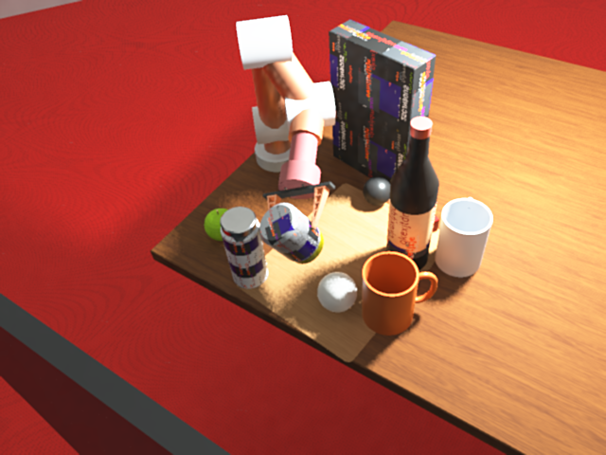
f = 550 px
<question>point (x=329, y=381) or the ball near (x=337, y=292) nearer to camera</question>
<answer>The ball near (x=337, y=292).</answer>
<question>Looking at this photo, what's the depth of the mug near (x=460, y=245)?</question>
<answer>Roughly 0.914 metres.</answer>
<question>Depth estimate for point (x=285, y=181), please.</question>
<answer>Roughly 0.908 metres.</answer>
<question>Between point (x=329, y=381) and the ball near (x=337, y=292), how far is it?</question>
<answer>Roughly 1.006 metres.</answer>
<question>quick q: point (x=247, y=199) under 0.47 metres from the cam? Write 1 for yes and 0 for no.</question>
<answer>0</answer>
